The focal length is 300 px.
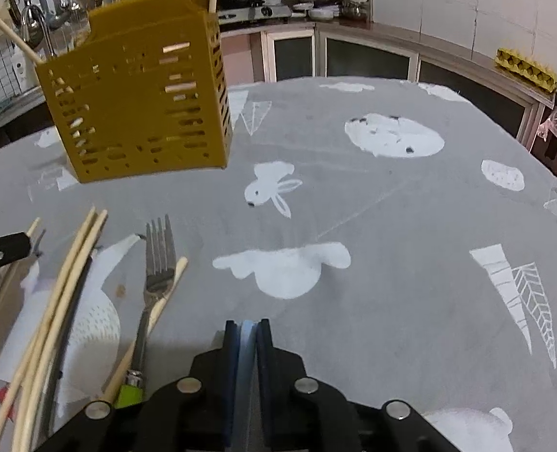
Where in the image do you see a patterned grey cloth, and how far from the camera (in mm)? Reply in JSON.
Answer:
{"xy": [389, 233], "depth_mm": 188}

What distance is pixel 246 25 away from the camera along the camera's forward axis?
42.56 inches

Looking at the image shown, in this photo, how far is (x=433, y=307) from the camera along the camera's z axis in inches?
5.80

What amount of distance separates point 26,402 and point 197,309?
0.116 metres

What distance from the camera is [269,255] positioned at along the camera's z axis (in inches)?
6.98

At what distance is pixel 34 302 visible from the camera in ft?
0.485

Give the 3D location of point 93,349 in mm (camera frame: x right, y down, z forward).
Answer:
(-99, 66, 129)

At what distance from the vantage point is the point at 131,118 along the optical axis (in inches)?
8.37

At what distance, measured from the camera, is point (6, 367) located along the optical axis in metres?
0.111

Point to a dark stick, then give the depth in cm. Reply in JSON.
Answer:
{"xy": [67, 325], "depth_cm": 13.7}

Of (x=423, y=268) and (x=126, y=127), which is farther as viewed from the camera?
(x=126, y=127)

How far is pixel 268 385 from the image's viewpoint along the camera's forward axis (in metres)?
0.071

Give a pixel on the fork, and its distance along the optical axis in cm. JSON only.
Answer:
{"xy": [157, 267], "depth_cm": 17.1}

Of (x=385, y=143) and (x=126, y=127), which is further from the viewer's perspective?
(x=385, y=143)

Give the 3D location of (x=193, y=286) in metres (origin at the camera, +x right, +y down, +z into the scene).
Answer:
(-0.048, 0.034, 0.162)

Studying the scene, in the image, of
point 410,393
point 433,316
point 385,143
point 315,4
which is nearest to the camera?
point 410,393

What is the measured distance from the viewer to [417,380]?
119mm

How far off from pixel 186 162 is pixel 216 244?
0.099m

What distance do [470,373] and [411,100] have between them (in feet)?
1.197

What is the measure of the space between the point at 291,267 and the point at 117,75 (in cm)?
19.3
